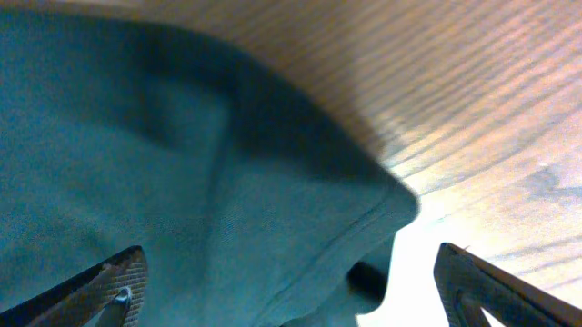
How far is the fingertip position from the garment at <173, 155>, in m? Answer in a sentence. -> The garment at <173, 155> sits 0.082 meters from the gripper's fingertips.
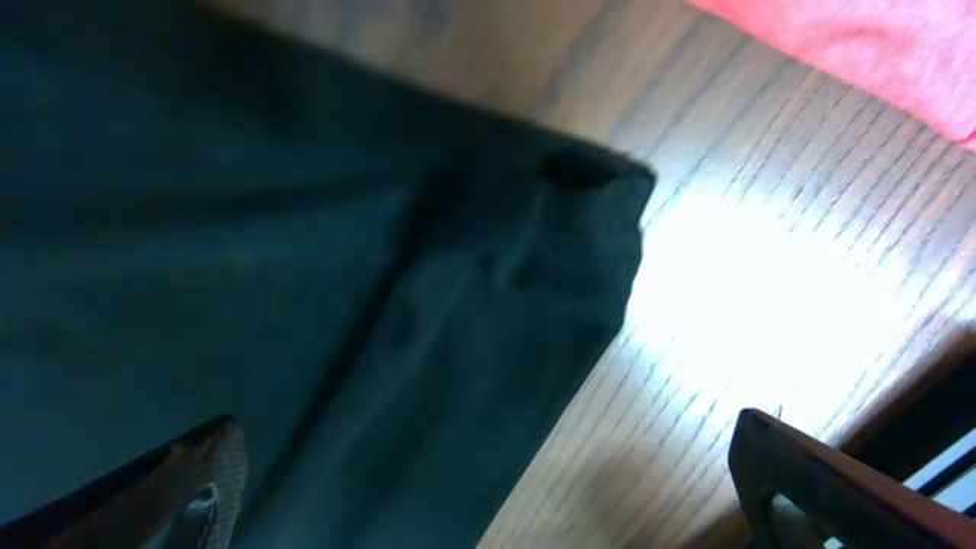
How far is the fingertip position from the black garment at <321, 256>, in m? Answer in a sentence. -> The black garment sits 0.105 meters from the gripper's fingertips.
